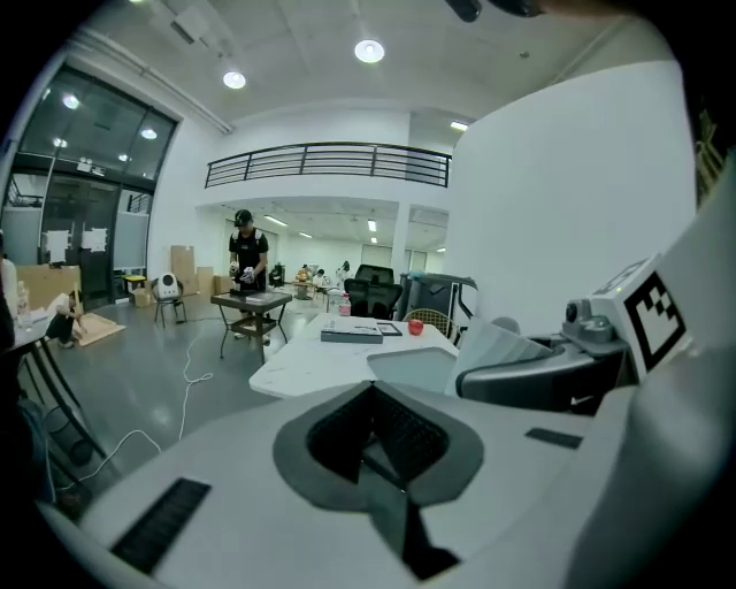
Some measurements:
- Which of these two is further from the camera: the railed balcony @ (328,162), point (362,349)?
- the railed balcony @ (328,162)
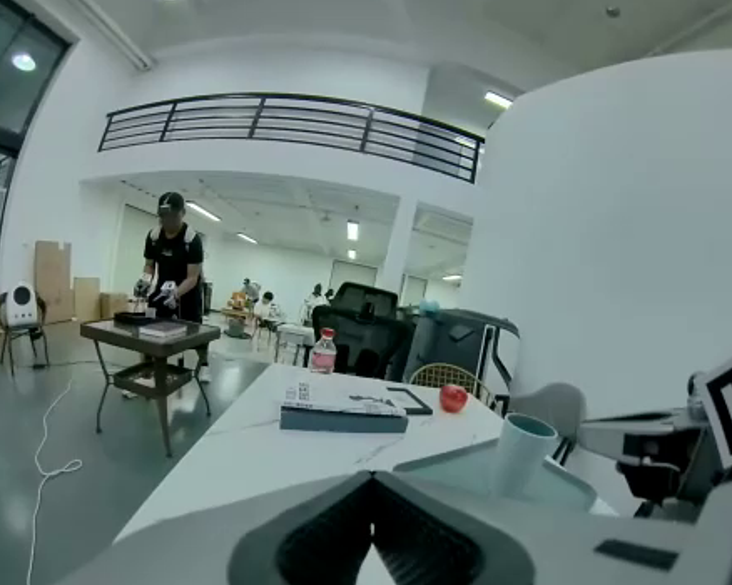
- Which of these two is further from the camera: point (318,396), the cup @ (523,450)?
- point (318,396)
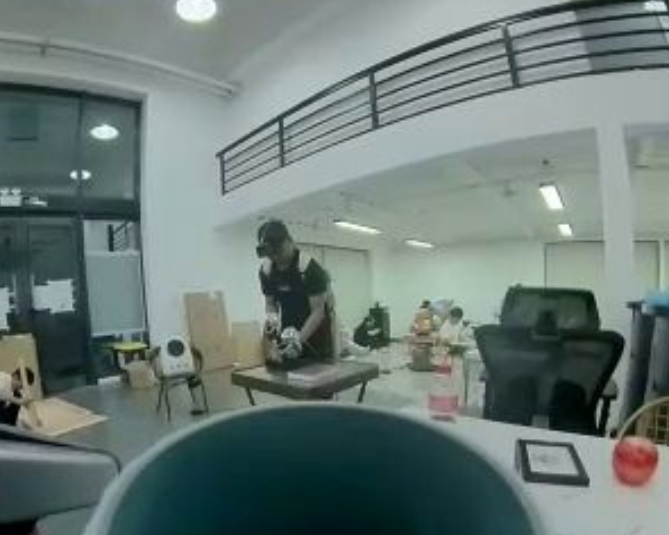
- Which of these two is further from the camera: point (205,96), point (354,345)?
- point (354,345)
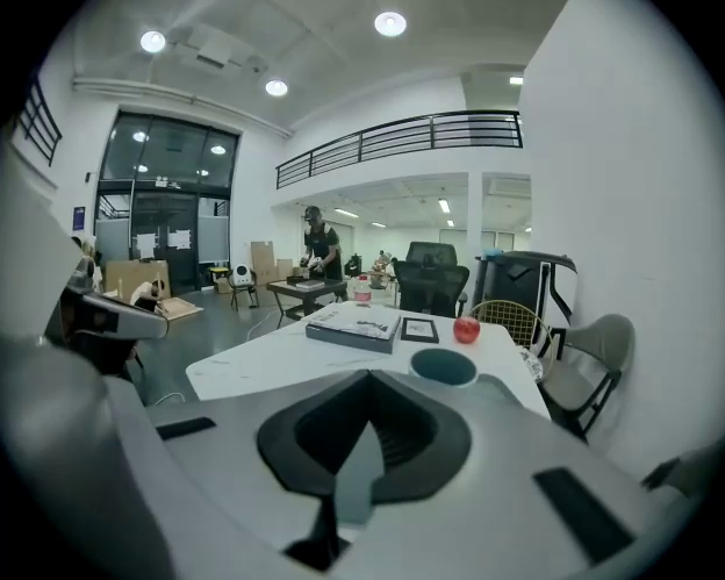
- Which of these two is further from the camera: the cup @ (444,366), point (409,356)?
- point (409,356)
